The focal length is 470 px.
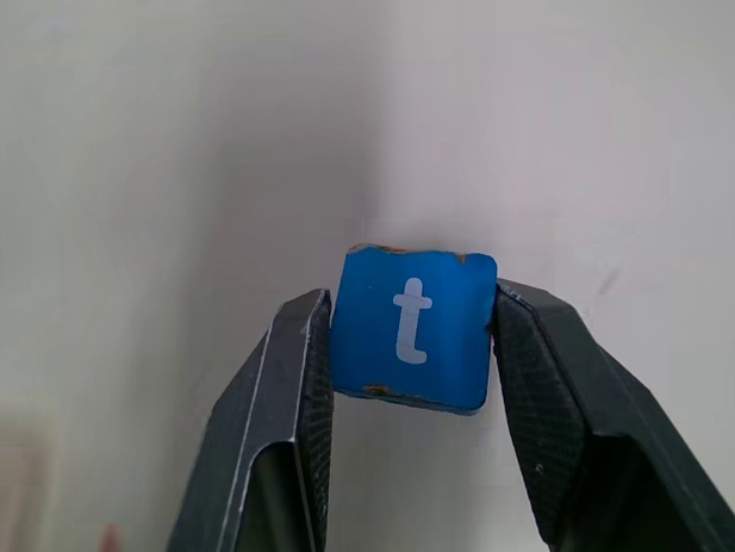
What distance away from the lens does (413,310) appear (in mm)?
98

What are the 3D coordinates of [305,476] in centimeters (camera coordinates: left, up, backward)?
(0.8, -2.7, -6.4)

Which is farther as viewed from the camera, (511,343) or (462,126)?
(462,126)

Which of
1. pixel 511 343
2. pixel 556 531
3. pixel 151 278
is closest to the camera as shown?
pixel 556 531

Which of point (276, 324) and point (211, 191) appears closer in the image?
point (276, 324)

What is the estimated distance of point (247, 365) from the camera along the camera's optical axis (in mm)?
71

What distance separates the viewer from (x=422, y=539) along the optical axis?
8.7 cm

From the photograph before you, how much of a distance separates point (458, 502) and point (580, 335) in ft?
0.136

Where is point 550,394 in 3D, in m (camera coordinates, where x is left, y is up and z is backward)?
(-0.026, -0.017, -0.068)

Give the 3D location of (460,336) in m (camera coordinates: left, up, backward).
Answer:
(-0.019, -0.012, -0.095)

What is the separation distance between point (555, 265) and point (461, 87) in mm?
54

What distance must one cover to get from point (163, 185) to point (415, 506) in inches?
3.88

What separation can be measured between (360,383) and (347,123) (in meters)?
0.070

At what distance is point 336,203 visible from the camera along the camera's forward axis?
0.117 metres

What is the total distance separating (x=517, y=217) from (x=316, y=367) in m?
0.065

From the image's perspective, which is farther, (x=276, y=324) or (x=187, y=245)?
(x=187, y=245)

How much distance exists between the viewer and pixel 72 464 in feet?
0.349

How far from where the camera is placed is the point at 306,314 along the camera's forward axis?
3.42 inches

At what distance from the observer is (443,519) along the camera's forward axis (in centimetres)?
8.9

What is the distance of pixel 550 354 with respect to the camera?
2.75 inches

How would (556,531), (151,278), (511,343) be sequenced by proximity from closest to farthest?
1. (556,531)
2. (511,343)
3. (151,278)

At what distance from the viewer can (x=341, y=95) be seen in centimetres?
12.8
